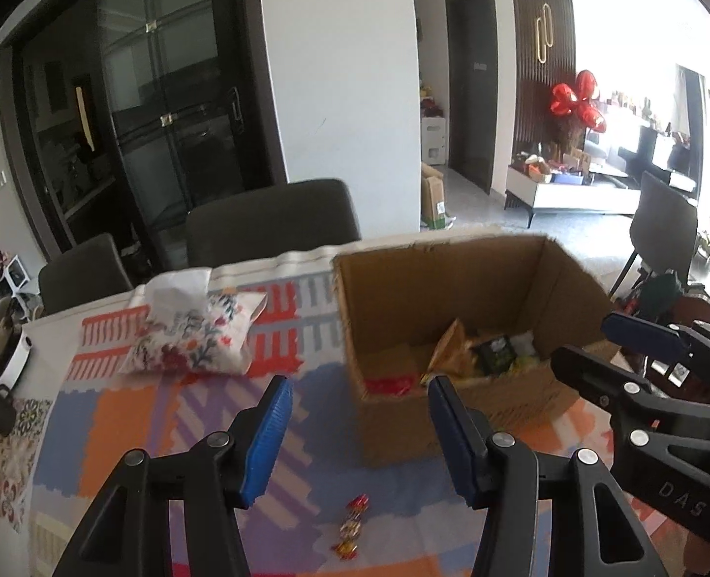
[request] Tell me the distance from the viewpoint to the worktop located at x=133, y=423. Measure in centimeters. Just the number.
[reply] 29.3
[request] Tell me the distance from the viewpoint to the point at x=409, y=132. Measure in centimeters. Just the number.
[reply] 116.0
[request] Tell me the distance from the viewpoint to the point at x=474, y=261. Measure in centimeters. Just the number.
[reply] 28.2
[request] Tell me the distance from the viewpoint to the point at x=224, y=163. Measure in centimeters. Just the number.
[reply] 119.2
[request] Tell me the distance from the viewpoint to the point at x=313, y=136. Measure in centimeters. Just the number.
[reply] 110.6
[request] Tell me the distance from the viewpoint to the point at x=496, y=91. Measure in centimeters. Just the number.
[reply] 199.0
